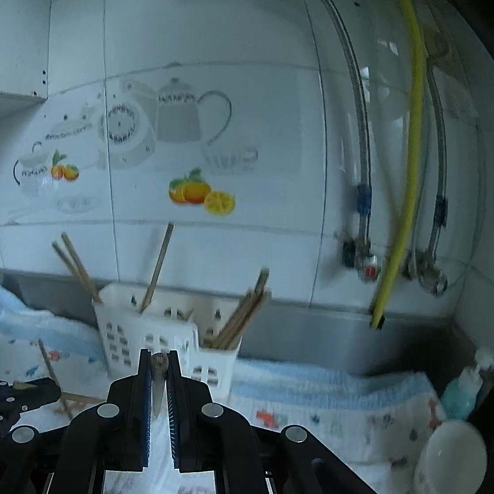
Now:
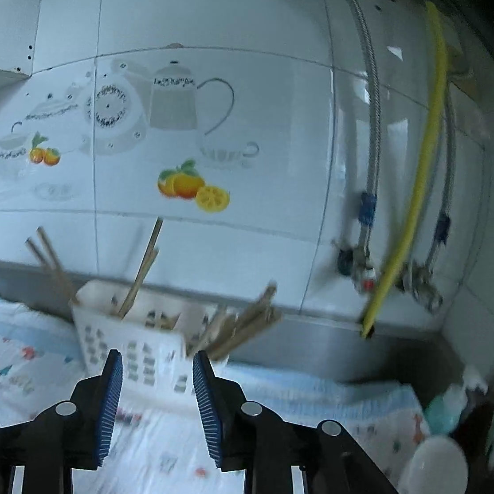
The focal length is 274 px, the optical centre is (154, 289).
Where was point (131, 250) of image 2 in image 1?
[148, 255]
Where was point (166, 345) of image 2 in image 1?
[180, 337]
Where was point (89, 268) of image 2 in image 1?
[110, 274]
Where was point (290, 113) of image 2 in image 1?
[284, 117]
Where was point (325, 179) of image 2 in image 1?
[322, 175]
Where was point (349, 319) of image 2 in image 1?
[359, 310]
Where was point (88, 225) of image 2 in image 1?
[108, 234]
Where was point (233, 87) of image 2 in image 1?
[230, 98]
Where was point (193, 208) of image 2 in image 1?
[202, 212]
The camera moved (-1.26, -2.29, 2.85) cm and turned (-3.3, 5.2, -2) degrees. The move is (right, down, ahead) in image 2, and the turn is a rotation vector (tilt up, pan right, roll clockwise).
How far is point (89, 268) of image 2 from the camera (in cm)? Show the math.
In image 1: (110, 274)
Lens distortion: small
With the camera's turn undone = (110, 274) rotated by (3.3, -5.2, 2) degrees = (85, 256)
Parallax in y = 256 - 268 = -12 px
Pixels from centre = 256 - 289 = -33 px
Depth = (focal length * move down - pixels from centre * move ahead) / parallax = (274 * (-2.29) - (-33) * 2.85) / (-12) = (-627.46 - (-94.05)) / (-12) = -533.41 / (-12) = 44.5 cm
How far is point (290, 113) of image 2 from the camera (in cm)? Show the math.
In image 1: (284, 117)
Lens distortion: too large to triangulate
Depth: about 25.8 cm
